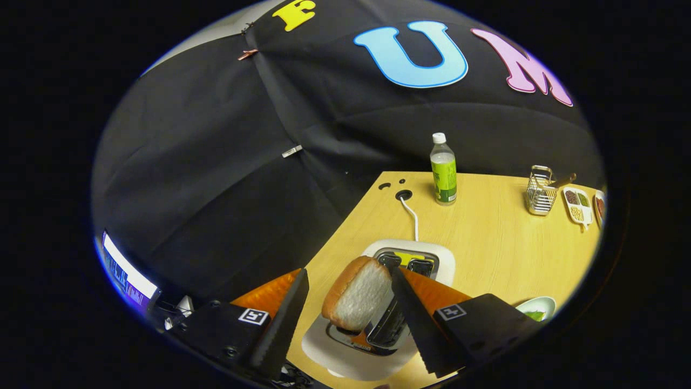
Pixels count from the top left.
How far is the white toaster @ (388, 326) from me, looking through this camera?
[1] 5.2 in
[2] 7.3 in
1
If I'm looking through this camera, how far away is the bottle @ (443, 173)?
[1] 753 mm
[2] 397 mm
2
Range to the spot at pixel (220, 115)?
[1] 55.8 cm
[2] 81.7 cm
1
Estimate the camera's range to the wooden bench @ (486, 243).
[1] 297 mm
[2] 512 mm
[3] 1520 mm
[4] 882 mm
1
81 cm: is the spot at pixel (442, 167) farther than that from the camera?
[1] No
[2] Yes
1
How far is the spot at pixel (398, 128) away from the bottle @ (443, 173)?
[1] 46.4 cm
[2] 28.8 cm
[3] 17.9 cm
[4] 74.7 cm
2
